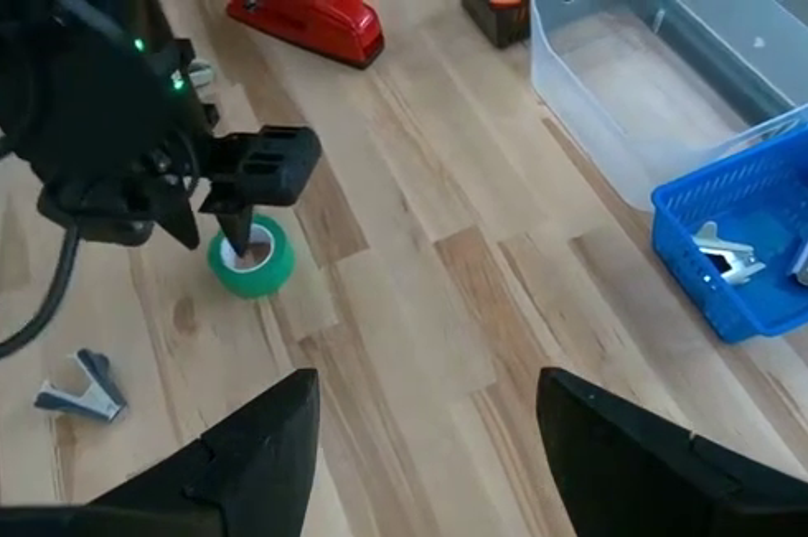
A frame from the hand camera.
[request] If the green roll located at (x=253, y=280) is the target, which direction of camera turn would worsen the aim, right or left?
A) right
B) left
[reply] A)
[request] In an image editor, if I drag the green roll located at (x=253, y=280) horizontally until it overlaps the gripper, which direction, left or right, do I drag?
A) left
B) right
[reply] B)
[request] Sliding the blue bin located at (x=762, y=191) straight sideways out of the frame, which way is the longer trip, right or left?
A) right
B) left
[reply] B)
